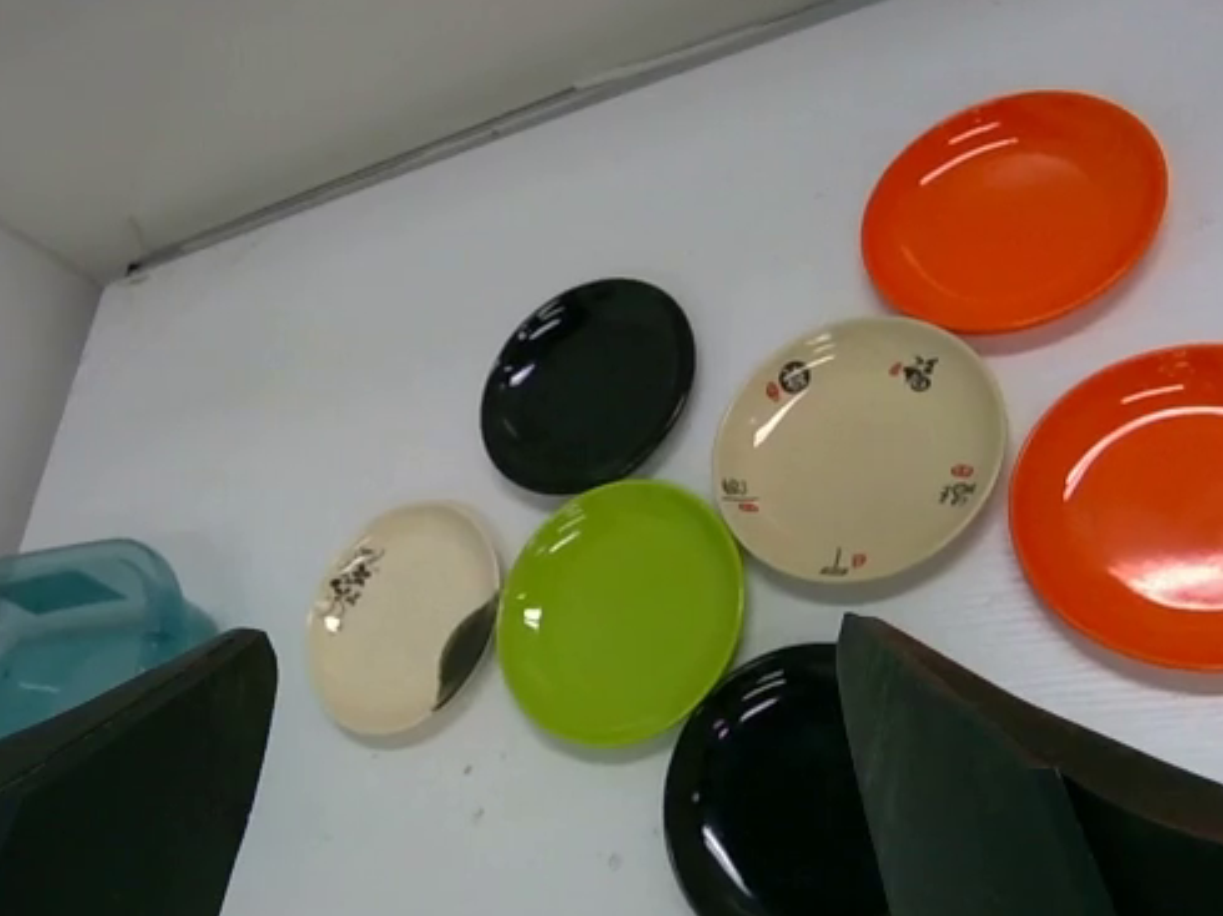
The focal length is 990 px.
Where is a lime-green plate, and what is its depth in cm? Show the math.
Position in the image: (625, 590)
Edges: (526, 710), (718, 518)
Apparent size = √((718 − 526)² + (710 − 518)²) = 272 px
Physical size ≈ 14.8 cm
Distance = focal length × physical size / apparent size = 990 × 14.8 / 272 = 53.9 cm
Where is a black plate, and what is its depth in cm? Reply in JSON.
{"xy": [769, 844], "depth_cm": 45.5}
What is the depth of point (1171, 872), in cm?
6.4
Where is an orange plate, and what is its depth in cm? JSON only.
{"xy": [1196, 495], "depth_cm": 42.5}
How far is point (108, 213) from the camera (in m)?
0.940
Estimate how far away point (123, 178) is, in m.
0.896
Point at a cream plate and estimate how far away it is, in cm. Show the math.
Position in the image: (859, 453)
Edges: (715, 451), (1004, 451)
Apparent size = 1004 − 715 = 289 px
Physical size ≈ 14.9 cm
Distance = focal length × physical size / apparent size = 990 × 14.9 / 289 = 51.0 cm
